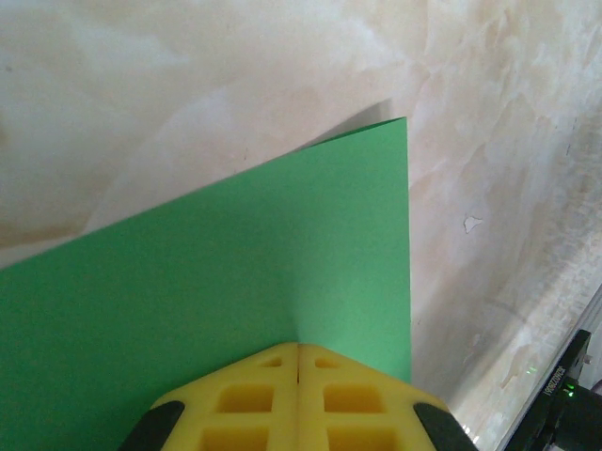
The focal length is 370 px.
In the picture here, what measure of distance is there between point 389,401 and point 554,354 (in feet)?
1.217

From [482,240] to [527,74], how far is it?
0.226ft

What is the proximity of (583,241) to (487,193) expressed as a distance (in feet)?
0.717

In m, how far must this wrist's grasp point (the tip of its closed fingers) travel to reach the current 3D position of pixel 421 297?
0.061

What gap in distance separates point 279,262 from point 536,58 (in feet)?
0.469

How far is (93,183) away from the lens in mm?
55

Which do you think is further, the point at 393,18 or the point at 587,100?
the point at 587,100

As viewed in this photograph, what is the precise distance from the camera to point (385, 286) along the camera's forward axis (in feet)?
0.369

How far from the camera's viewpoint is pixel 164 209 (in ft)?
0.205

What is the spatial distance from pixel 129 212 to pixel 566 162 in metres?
0.243

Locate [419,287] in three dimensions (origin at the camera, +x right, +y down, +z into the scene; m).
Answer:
(0.044, 0.021, 0.130)

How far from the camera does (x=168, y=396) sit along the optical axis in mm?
67

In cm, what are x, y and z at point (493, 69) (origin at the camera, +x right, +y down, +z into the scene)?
(6.9, -5.5, 12.7)

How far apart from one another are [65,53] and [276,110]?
0.118 ft

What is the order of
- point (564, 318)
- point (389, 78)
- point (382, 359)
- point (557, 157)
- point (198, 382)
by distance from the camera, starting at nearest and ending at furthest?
point (198, 382) → point (389, 78) → point (382, 359) → point (557, 157) → point (564, 318)

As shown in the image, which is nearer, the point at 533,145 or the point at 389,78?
the point at 389,78

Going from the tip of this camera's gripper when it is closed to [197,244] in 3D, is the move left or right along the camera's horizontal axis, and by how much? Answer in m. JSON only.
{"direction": "left", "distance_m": 0.019}

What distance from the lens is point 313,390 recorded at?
69 mm

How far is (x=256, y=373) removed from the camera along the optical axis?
7.6 centimetres

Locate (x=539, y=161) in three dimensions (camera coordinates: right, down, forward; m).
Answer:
(0.121, -0.034, 0.182)

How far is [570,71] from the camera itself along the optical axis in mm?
178

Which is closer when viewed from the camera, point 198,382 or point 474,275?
point 198,382

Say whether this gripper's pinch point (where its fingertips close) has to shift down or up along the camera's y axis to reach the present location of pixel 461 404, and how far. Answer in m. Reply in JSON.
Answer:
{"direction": "down", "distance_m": 0.060}

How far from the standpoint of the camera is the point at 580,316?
1.273 feet

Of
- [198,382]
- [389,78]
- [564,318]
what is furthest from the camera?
[564,318]

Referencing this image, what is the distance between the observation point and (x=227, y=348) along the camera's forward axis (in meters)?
0.079

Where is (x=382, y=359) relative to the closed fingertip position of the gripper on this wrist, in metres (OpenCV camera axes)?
(0.028, 0.009, 0.029)
